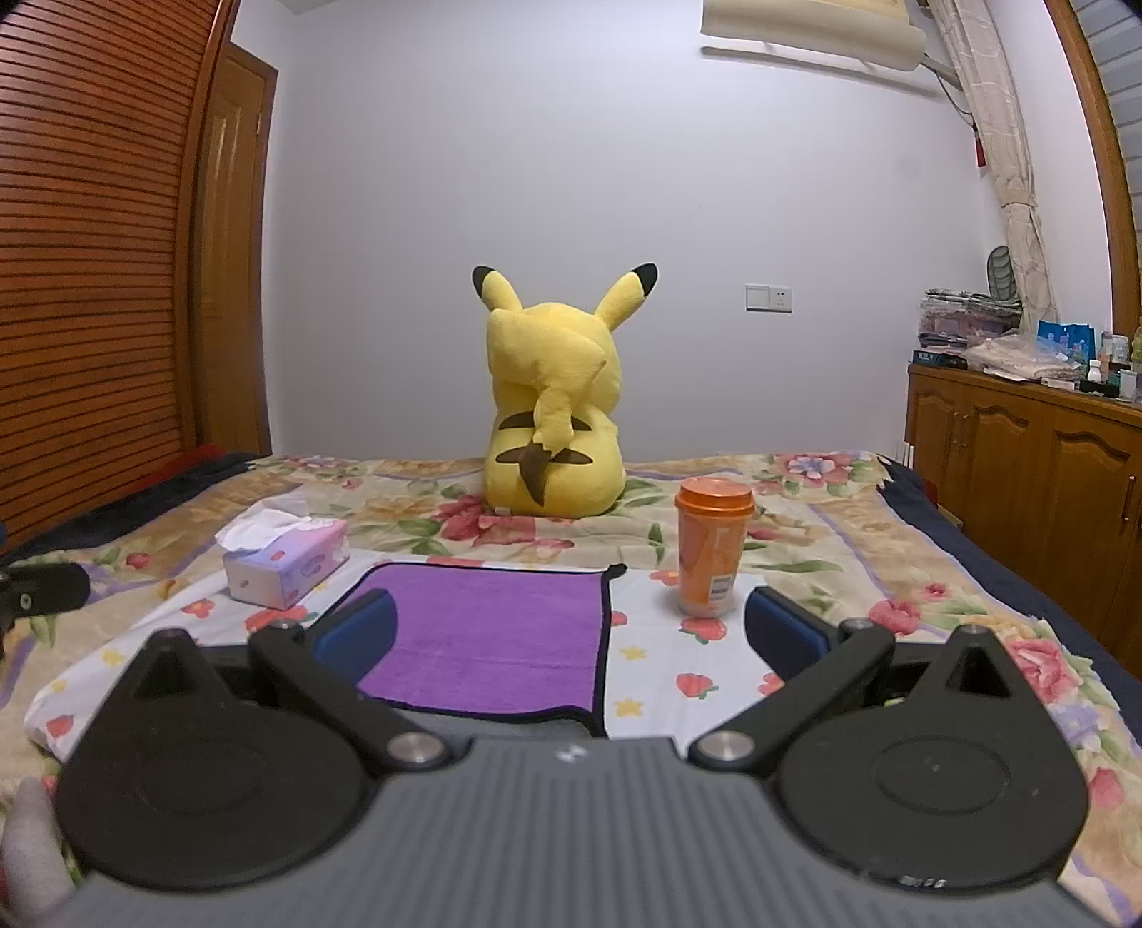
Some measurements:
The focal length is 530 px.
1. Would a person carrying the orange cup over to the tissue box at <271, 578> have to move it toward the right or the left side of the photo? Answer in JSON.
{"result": "left"}
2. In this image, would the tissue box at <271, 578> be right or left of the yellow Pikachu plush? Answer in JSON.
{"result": "left"}
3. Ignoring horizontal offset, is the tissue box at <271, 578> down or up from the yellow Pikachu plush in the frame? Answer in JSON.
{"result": "down"}
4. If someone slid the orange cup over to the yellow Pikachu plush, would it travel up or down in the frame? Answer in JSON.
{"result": "up"}
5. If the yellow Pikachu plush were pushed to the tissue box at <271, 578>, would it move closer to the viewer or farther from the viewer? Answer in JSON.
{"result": "closer"}
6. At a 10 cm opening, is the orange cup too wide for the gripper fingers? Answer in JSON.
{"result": false}
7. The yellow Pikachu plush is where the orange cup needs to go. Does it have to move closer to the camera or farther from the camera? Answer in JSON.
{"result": "farther"}
